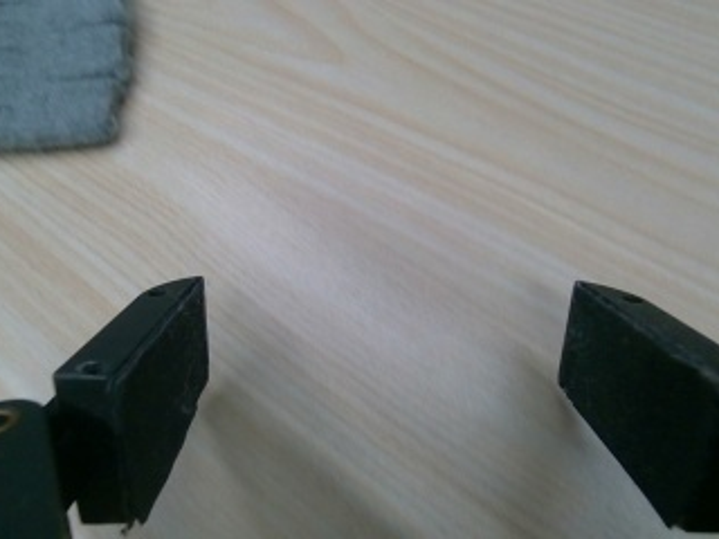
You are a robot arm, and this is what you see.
Q: Could you check if the spot at pixel [169, 311] is closer to the camera than 40mm?
A: no
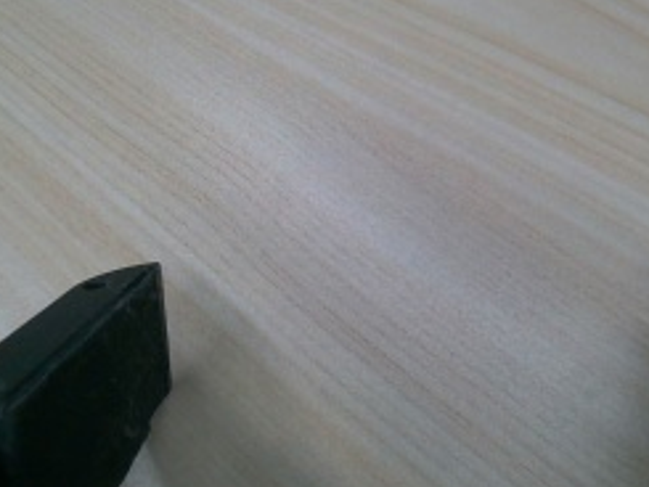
Q: Could you check if the spot at pixel [59, 88] is closer to the camera than 60mm?
A: no
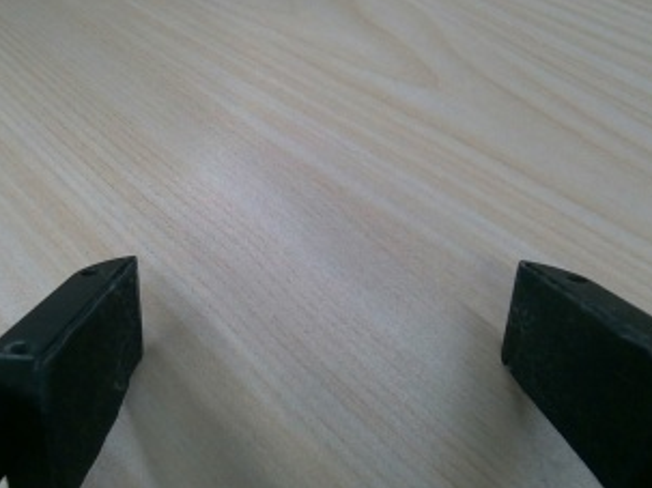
Q: Could you check if the spot at pixel [440, 435] is closer to the camera than 50mm?
A: no
